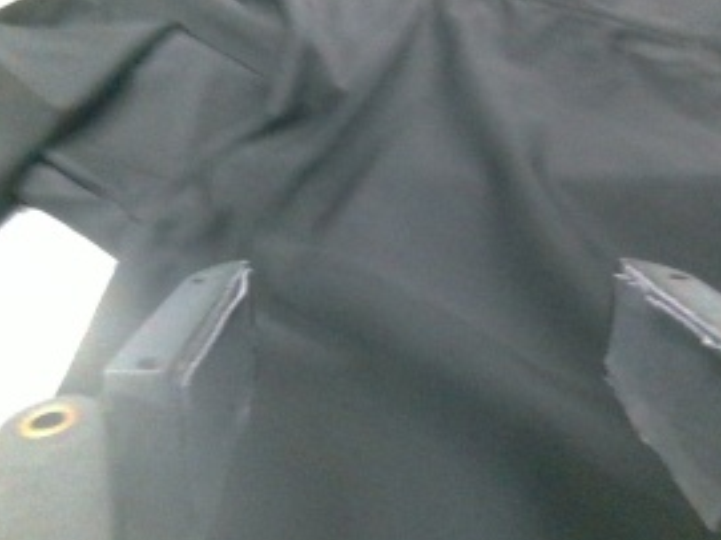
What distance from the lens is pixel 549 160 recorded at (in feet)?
0.602

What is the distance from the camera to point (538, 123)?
193 millimetres

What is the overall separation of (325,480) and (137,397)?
85 millimetres

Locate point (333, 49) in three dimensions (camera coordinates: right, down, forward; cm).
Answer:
(-1.0, -8.9, 23.2)

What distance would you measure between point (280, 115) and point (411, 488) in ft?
0.460

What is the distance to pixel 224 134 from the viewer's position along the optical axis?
0.698 ft

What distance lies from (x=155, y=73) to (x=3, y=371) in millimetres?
133

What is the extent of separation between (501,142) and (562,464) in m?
0.106

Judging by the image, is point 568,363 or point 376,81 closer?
point 568,363

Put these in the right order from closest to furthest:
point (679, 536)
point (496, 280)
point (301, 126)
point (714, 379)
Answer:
1. point (714, 379)
2. point (679, 536)
3. point (496, 280)
4. point (301, 126)

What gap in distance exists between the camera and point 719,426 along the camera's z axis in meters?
0.072

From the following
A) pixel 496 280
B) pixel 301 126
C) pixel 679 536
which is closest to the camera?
pixel 679 536

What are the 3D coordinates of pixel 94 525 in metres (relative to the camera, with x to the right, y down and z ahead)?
(-0.023, 0.022, 0.050)

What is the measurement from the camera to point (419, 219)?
0.583 feet

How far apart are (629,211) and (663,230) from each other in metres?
0.011

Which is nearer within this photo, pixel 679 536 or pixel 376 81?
pixel 679 536

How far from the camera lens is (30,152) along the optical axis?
0.222m

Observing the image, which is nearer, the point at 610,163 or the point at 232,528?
the point at 232,528

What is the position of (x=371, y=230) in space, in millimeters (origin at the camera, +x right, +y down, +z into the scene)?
(4, -12, 178)

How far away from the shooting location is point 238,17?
255 millimetres

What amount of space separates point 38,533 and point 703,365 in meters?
0.077

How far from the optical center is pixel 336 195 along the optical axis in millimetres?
188

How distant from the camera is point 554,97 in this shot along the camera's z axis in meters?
0.199
